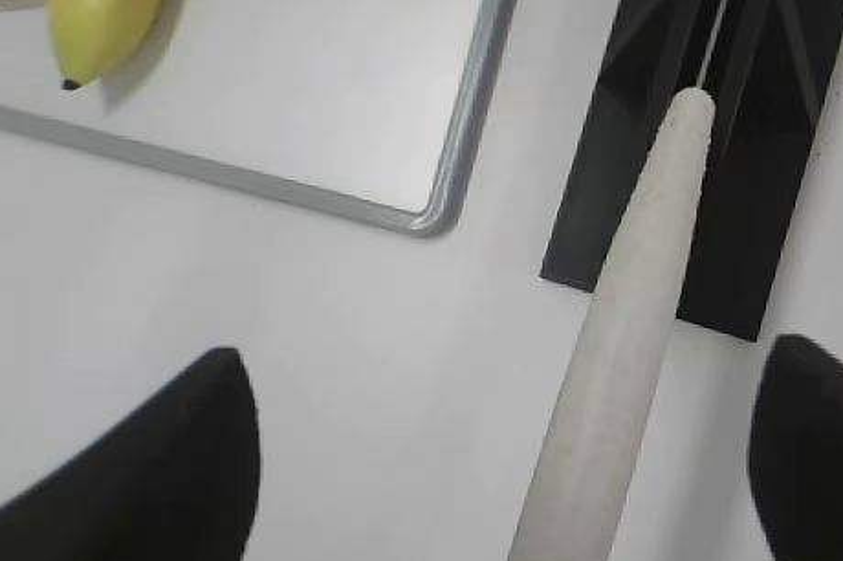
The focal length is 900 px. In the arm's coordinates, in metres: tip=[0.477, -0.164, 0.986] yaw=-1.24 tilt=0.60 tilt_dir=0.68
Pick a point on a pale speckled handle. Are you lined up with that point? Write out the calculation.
Pale speckled handle: pixel (576, 499)
Where the gripper would land if it went straight down: (567, 394)
Gap right in the picture: about 0.002 m
Gap up in the picture: about -0.020 m
Picture right, in the arm's axes = (cos(yaw), sin(yaw)) = (cos(-1.24), sin(-1.24)) = (0.325, -0.946)
Picture up, in the arm's axes = (-sin(yaw), cos(yaw)) = (0.946, 0.325)
Move = gap right * picture right + gap up * picture up = 0.002 * (0.325, -0.946) + (-0.020) * (0.946, 0.325) = (-0.018, -0.008) m
Target = tip + move = (0.477, -0.164) + (-0.018, -0.008) = (0.459, -0.172) m
Distance to move = sqrt((-0.018)^2 + (-0.008)^2) = 0.01970 m
Lined up (within 0.02 m)? 0.01970 < 0.02, so yes
